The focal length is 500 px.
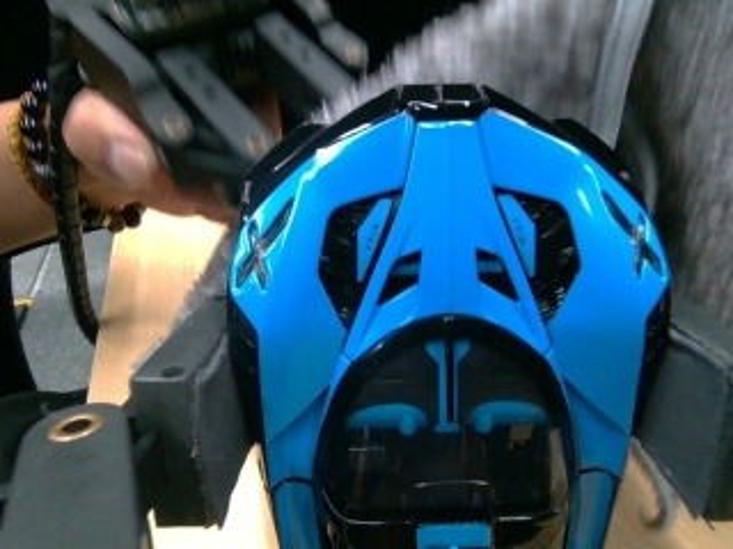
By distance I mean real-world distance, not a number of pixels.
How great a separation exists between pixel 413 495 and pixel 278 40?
13.9 centimetres

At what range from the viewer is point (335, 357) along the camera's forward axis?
2.75 inches

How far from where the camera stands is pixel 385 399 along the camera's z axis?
2.79 inches

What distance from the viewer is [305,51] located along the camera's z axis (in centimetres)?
15.7

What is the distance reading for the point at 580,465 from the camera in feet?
0.244

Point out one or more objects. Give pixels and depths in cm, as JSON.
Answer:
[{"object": "car", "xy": [447, 264], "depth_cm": 6.6}]

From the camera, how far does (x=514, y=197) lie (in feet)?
0.216

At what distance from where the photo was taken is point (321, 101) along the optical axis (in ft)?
0.510

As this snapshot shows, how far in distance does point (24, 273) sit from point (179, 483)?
1.549 metres

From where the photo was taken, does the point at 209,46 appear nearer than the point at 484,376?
No

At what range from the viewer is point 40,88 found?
0.223m

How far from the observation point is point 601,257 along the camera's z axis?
0.221 ft

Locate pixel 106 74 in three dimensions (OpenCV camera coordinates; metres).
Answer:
(-0.074, -0.057, 0.144)

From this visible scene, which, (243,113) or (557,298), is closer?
(557,298)

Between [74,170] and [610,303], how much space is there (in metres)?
0.229

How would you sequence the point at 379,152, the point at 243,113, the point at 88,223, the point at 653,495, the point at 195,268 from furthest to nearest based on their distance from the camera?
the point at 195,268, the point at 88,223, the point at 653,495, the point at 243,113, the point at 379,152

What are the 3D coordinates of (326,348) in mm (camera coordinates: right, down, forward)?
(-5, 10, 70)

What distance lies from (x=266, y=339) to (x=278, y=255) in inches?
0.48
